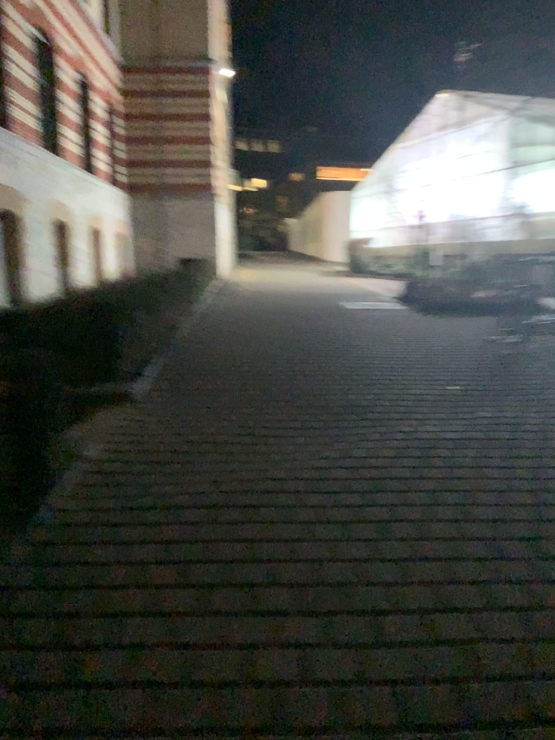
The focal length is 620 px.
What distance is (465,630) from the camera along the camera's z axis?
2355 millimetres

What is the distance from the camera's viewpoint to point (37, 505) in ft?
11.1

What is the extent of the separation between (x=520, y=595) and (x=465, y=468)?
4.83 ft

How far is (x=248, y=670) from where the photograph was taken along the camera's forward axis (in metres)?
2.12

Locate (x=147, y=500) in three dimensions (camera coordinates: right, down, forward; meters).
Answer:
(-0.74, 0.79, 3.52)

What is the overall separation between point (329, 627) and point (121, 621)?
802mm

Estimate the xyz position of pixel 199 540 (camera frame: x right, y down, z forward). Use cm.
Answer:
(-38, 88, 303)

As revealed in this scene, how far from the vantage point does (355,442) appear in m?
4.55

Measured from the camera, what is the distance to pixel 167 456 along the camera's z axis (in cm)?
424

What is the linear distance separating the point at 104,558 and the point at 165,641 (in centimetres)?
71

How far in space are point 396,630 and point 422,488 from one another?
1425 millimetres

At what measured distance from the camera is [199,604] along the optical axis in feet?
8.19

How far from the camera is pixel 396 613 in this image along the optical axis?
2.46 m

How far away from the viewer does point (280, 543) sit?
9.90 ft

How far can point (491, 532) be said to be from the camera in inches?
124

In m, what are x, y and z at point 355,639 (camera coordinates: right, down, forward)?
(0.30, 1.03, 2.30)
